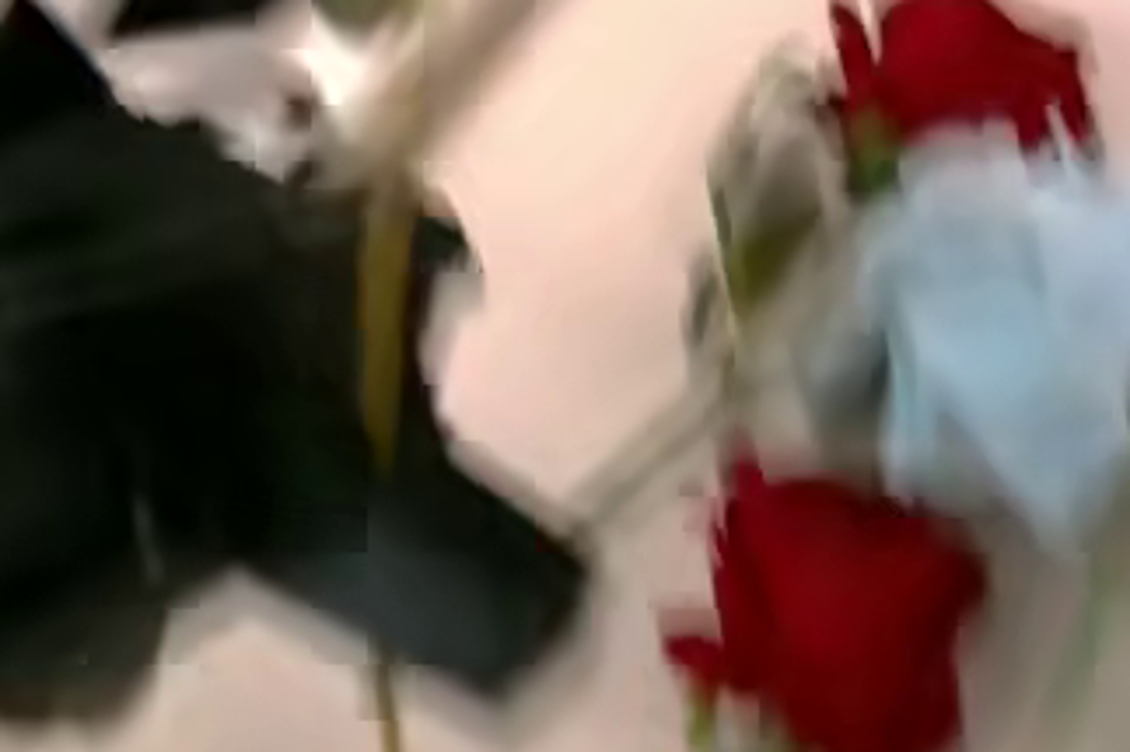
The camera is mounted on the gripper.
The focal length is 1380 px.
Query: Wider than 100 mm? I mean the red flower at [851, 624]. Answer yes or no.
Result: No.
